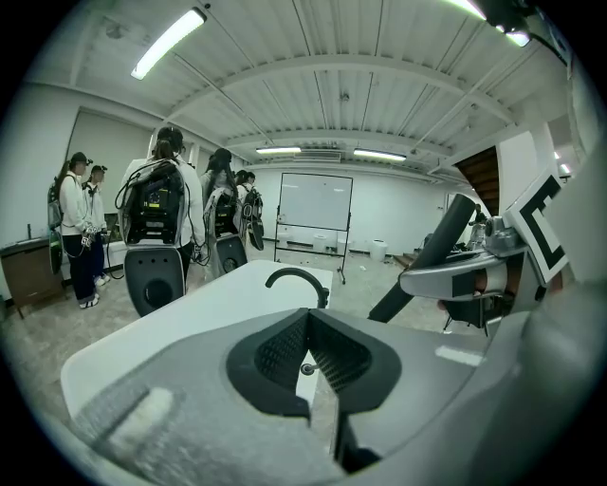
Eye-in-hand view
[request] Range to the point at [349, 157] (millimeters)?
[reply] 3663 millimeters
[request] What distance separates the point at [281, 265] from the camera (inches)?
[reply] 48.4 inches
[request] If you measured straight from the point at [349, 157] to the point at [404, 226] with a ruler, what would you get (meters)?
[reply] 2.541 meters
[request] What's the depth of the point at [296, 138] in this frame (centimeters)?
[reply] 262.7 centimeters
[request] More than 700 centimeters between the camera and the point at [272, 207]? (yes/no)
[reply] No
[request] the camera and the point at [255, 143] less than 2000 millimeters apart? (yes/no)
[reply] No
